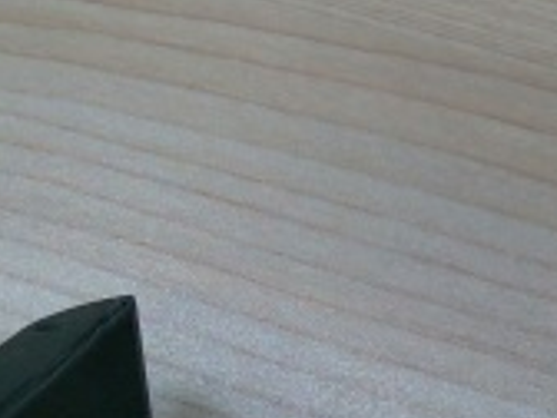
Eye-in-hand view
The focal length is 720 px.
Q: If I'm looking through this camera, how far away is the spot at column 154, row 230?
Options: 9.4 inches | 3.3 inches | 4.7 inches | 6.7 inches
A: 4.7 inches
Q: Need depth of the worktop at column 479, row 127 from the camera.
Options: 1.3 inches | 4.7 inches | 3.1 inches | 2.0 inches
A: 4.7 inches
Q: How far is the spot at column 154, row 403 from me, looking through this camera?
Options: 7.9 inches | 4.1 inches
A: 4.1 inches
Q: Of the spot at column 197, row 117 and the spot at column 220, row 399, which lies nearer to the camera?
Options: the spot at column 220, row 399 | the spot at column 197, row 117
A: the spot at column 220, row 399
